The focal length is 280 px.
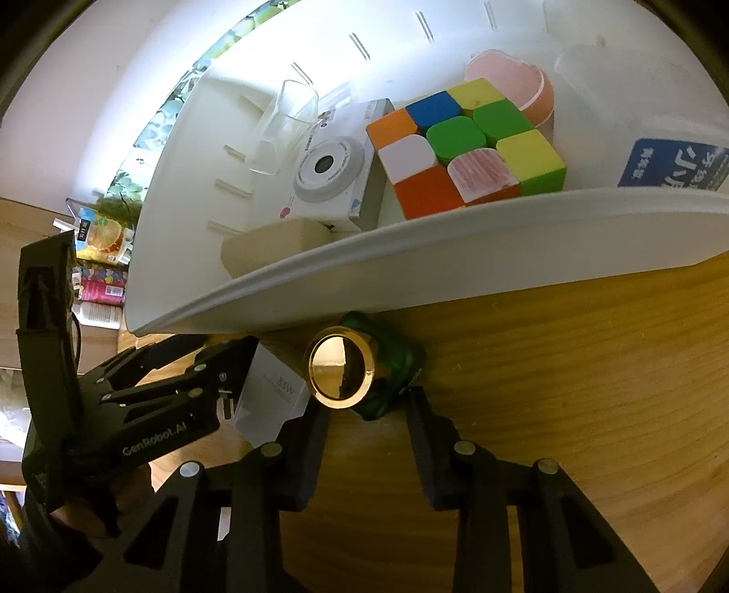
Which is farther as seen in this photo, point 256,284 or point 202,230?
point 202,230

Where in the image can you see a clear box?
[283, 128]

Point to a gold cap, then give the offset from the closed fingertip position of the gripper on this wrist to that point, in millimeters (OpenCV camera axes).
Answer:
(351, 372), offset (-7, -20, -35)

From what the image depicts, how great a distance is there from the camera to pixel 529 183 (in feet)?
0.214

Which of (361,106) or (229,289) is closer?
(229,289)

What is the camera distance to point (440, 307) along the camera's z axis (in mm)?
130

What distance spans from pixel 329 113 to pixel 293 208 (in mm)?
76

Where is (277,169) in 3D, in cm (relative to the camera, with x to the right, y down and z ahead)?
(-7.2, -12.1, 19.1)

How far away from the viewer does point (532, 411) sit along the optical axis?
0.105m

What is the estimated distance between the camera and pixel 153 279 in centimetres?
12.8

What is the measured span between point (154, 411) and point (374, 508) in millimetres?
122

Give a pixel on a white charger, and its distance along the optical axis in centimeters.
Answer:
(274,397), 13.3 centimeters

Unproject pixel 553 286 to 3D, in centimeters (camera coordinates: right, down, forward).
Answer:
(8.3, -1.6, 10.7)

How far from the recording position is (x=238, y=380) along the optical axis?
147mm

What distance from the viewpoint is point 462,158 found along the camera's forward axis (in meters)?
0.073

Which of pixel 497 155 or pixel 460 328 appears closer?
pixel 497 155

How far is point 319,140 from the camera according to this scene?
14.7 cm

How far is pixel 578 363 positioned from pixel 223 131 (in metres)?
0.290

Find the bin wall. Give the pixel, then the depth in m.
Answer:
(410, 269), 0.063 m

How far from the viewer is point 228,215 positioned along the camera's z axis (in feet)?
0.595

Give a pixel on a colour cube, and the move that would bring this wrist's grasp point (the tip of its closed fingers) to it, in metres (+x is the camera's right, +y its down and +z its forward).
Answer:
[465,146], offset (0.029, -0.092, -0.056)

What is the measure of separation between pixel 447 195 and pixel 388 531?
0.163m
